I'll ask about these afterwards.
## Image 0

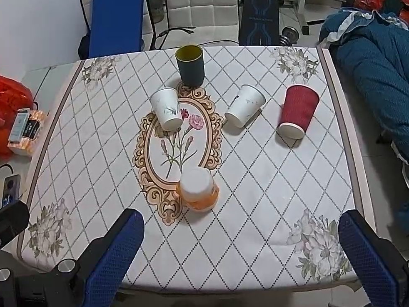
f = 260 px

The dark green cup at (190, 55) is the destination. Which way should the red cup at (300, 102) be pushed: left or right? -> left
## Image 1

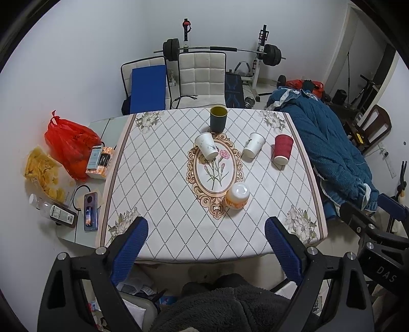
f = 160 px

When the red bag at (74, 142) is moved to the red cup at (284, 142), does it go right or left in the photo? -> right
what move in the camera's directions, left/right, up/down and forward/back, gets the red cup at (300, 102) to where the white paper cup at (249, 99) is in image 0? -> 13.1 cm left; 1.5 cm up; 4.3 cm forward
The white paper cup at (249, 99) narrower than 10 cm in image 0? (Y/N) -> Y
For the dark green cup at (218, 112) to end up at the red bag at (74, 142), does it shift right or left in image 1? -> left
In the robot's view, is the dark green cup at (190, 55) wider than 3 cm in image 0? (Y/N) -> Y
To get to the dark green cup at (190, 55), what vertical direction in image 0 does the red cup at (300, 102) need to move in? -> up
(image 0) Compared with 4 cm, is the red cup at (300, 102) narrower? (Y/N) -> N
